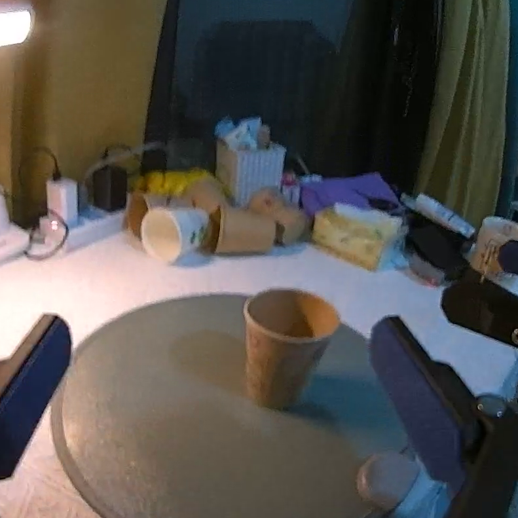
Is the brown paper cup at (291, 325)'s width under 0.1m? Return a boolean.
True
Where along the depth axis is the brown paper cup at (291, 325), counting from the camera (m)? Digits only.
0.332
